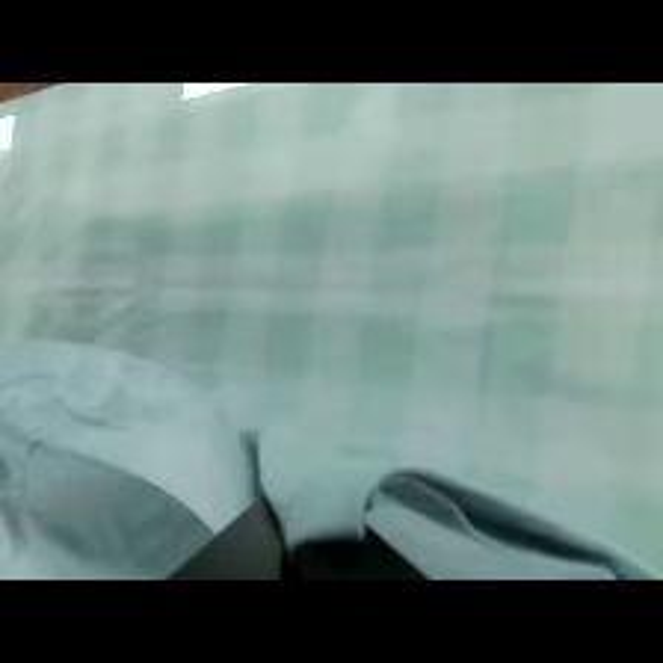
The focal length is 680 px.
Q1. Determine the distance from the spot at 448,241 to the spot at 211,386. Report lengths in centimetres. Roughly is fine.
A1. 20 cm.

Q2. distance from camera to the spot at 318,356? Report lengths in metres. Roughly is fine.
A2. 0.44 m.

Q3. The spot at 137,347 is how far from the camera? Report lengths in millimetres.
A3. 551 mm.

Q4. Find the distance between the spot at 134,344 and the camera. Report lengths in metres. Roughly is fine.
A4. 0.56 m.

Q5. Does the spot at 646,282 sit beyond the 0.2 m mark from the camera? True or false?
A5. True.

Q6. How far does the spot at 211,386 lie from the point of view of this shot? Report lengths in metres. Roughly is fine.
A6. 0.50 m.

